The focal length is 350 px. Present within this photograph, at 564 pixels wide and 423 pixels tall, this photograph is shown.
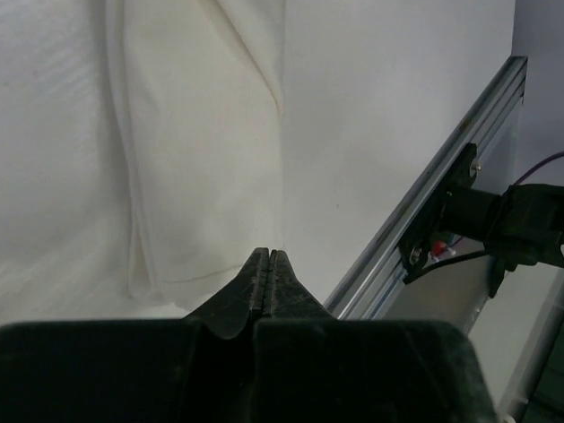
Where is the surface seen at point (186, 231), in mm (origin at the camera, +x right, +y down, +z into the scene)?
(-49, 10, 178)

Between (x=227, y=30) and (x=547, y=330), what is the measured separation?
262.9cm

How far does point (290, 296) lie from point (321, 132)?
0.189 meters

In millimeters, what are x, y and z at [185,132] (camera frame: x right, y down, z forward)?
(-46, -38, 168)

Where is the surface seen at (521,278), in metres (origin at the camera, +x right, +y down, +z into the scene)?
(1.609, 0.449, 2.318)

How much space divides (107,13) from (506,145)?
655 millimetres

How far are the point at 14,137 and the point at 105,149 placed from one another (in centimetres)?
3.3

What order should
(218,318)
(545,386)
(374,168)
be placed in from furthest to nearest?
(545,386), (374,168), (218,318)

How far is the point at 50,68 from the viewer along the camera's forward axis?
0.447ft

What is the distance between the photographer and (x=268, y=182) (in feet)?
0.699

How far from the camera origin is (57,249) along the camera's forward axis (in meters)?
0.155

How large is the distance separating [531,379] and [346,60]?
2.389 metres

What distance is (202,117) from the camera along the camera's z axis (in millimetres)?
173

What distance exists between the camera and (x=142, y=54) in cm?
14.6

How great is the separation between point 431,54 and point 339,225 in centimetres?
19.7

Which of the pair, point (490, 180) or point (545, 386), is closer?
point (490, 180)

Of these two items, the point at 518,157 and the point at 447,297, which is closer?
the point at 447,297

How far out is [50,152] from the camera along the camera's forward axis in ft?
0.470

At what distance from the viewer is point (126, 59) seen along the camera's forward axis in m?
0.145

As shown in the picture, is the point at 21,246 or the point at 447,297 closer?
the point at 21,246

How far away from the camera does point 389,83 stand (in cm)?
30.6

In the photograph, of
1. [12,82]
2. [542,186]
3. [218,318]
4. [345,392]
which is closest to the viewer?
[345,392]

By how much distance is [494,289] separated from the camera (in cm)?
87.0
